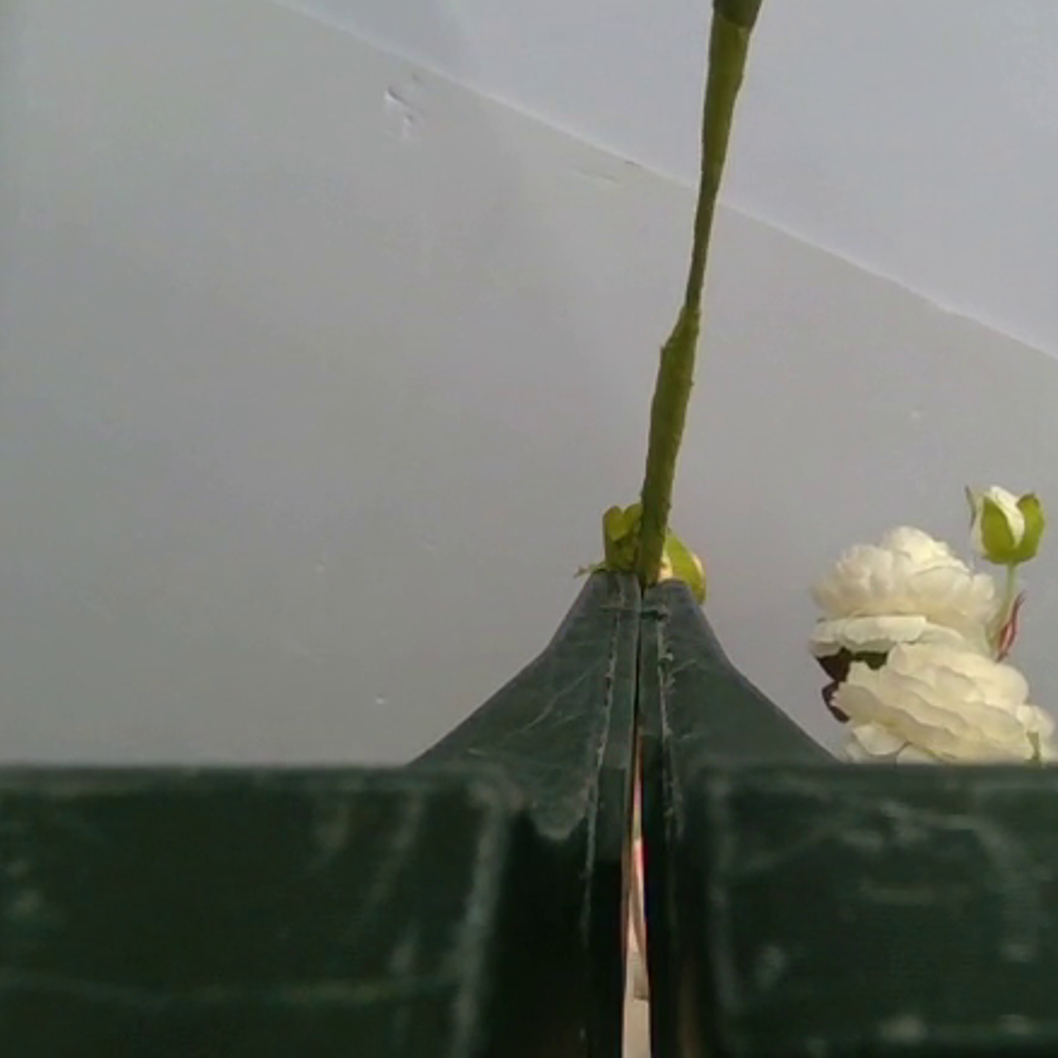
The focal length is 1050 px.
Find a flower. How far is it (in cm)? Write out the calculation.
Location: (933, 707)
Opposite edges: (835, 702), (1027, 702)
Size in pixels = 1027 - 835 = 192 px
Physical size: about 6.5 cm
Depth = focal length * physical size / size in pixels = 1050 * 6.5 / 192 = 35.5 cm
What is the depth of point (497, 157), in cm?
58.8
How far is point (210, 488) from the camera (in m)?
0.646
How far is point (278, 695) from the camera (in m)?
0.648
